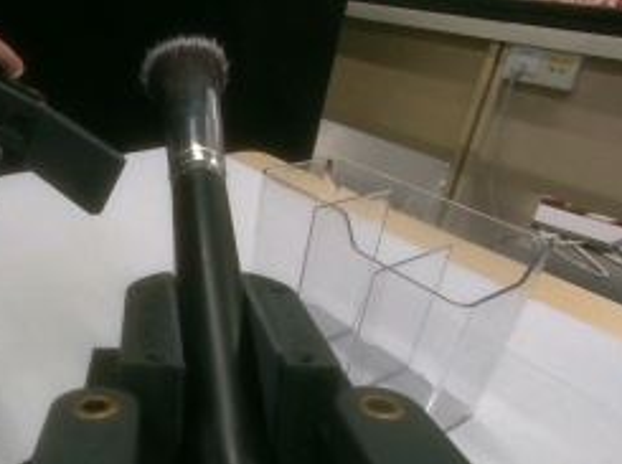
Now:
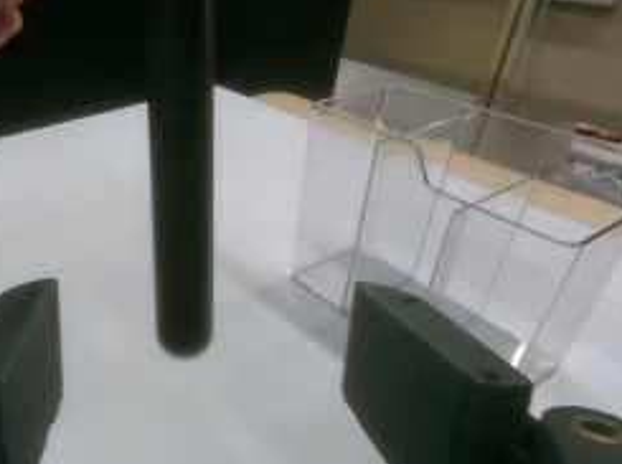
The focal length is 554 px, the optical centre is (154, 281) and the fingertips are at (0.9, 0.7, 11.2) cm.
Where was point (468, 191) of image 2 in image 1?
[394, 254]
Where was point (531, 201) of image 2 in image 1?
[458, 265]
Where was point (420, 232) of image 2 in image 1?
[353, 287]
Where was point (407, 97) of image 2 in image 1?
[349, 169]
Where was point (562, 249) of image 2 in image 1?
[457, 308]
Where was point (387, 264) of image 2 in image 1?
[328, 313]
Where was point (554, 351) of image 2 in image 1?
[465, 397]
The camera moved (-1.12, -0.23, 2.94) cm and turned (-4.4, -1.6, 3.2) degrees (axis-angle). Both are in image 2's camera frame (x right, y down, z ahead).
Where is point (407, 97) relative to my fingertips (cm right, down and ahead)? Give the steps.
Match in image 1: (349, 169)
Lens distortion: small
With the camera's turn undone = (349, 169) rotated by (4.4, 1.6, -3.2) degrees = (363, 111)
Shift in x = 363 - 407 = -44 px
Pixels from centre = 363 - 154 = 209 px
Depth = (focal length × move right - pixels from centre × move ahead) / shift = (554 × (-1.12) - 209 × 2.94) / (-44) = (-620.48 - 614.46) / (-44) = -1234.94 / (-44) = 28.1 cm
Right of the camera ≈ 12.9 cm
Down from the camera ≈ -9.4 cm
From the fingertips = (right, down, depth) - fingertips = (12.9, -9.4, 28.1) - (0.9, 0.7, 11.2) = (12.0, -10.1, 16.9) cm
Between the fingers? no
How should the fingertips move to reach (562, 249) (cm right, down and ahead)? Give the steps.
Match in image 1: (457, 308)
Lens distortion: small
With the camera's turn undone = (457, 308) rotated by (4.4, 1.6, -3.2) degrees = (477, 248)
Shift in x = 477 - 562 = -85 px
Pixels from centre = 477 - 154 = 323 px
Depth = (focal length × move right - pixels from centre × move ahead) / shift = (554 × (-1.12) - 323 × 2.94) / (-85) = (-620.48 - 949.62) / (-85) = -1570.1 / (-85) = 18.5 cm
Right of the camera ≈ 13.8 cm
Down from the camera ≈ -1.1 cm
From the fingertips = (right, down, depth) - fingertips = (13.8, -1.1, 18.5) - (0.9, 0.7, 11.2) = (12.9, -1.8, 7.3) cm
Between the fingers? no
